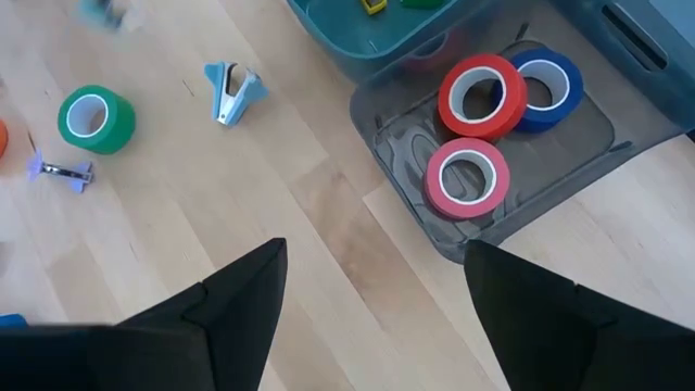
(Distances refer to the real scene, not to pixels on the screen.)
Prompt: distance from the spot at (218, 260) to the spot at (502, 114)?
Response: Approximately 26.4 cm.

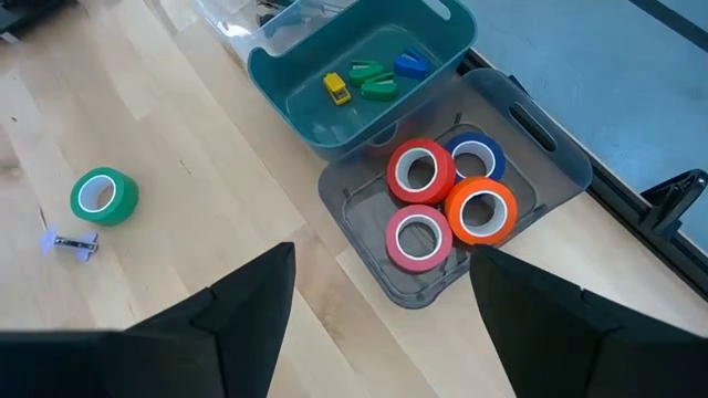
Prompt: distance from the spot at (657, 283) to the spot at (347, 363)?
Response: Approximately 29.7 cm.

